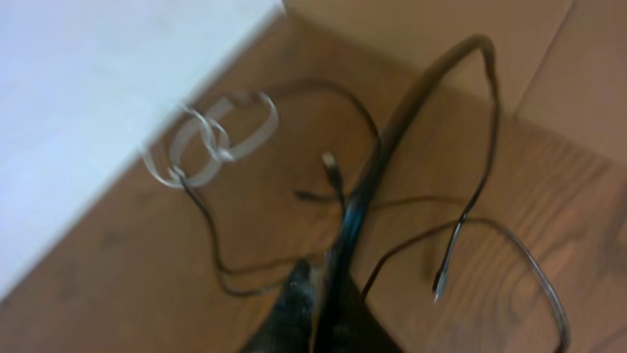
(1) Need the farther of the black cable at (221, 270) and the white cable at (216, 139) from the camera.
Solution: white cable
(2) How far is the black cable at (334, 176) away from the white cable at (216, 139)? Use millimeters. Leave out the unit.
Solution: 204
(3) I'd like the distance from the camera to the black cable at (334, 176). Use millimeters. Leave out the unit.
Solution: 410
